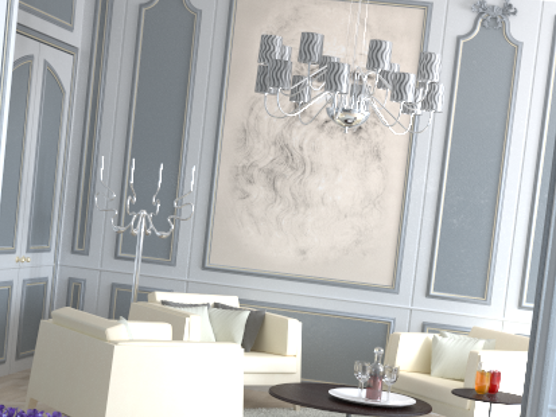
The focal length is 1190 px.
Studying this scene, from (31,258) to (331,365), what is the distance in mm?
1993

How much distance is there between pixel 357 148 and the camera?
25.0 feet

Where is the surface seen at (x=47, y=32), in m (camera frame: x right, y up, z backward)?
(-1.38, 1.05, -7.45)

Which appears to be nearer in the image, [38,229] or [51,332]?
[51,332]

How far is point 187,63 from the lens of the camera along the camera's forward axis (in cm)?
786

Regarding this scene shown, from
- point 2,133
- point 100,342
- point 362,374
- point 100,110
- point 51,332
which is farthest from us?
point 100,110

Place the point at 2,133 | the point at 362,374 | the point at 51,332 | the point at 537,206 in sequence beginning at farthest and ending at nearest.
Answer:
the point at 537,206
the point at 362,374
the point at 51,332
the point at 2,133

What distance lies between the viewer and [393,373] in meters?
6.17

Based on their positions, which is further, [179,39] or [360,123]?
[179,39]

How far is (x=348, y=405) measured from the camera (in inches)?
238

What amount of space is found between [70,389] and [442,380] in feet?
7.47

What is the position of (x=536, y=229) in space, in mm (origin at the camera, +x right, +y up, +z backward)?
(1621, -128, -7410)

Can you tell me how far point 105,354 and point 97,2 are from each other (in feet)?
11.1

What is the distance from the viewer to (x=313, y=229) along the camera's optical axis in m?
7.68

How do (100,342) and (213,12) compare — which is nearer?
(100,342)

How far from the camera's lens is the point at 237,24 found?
780 cm

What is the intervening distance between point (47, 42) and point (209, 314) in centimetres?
192

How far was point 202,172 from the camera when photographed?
7.82 m

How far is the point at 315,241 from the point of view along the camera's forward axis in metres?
7.67

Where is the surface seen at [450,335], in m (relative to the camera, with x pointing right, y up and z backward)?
(1.03, -0.76, -7.03)

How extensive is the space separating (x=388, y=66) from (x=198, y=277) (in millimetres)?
2531

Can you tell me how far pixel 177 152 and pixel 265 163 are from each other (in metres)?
0.59

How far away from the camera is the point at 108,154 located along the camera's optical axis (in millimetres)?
7948
